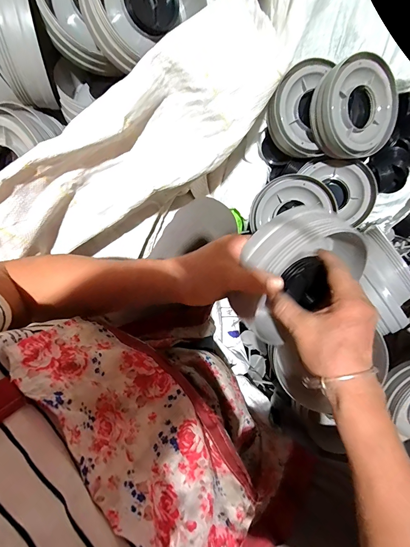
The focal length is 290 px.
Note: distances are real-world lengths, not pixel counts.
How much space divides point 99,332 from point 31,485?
0.141m

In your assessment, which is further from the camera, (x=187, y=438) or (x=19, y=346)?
(x=187, y=438)

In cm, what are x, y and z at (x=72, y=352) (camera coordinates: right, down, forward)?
(-11.0, 6.6, 23.8)

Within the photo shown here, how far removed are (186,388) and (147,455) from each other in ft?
0.241

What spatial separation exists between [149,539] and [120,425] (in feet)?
0.257

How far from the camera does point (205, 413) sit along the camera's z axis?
0.285 m

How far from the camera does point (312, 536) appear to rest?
0.360 metres

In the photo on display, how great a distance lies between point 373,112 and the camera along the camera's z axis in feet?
1.659

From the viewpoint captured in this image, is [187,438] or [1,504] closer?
[1,504]

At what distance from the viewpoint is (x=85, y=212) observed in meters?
0.417

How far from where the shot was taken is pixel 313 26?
515 mm

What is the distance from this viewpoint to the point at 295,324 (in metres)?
0.274

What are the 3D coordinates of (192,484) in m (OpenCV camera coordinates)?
(-0.009, 0.163, 0.221)

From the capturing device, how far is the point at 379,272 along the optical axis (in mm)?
506

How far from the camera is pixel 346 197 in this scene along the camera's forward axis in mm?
578

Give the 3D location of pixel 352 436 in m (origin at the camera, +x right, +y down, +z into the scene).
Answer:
(0.120, 0.132, 0.232)

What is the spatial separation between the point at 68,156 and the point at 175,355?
0.999ft

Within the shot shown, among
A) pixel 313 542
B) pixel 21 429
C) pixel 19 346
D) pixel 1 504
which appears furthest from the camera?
pixel 313 542

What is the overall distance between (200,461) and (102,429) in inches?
3.37

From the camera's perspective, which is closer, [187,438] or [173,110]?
[187,438]

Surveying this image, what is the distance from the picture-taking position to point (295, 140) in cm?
53.9

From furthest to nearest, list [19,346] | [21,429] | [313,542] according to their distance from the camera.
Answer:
[313,542], [19,346], [21,429]

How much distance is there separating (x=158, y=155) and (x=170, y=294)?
0.214m
